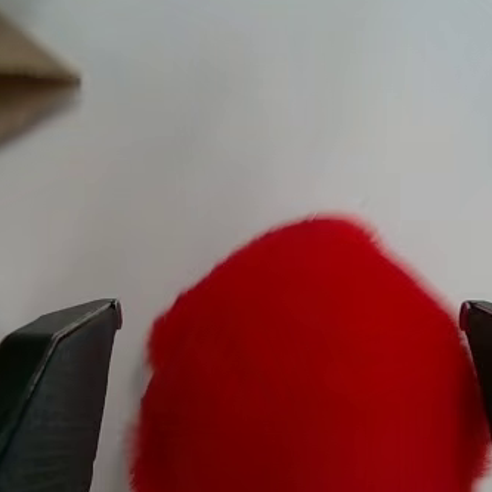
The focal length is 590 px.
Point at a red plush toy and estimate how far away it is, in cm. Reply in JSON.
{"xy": [312, 438], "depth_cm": 8.0}
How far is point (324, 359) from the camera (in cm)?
8.9
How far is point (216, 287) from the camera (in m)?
0.104
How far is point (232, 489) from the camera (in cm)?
8.1
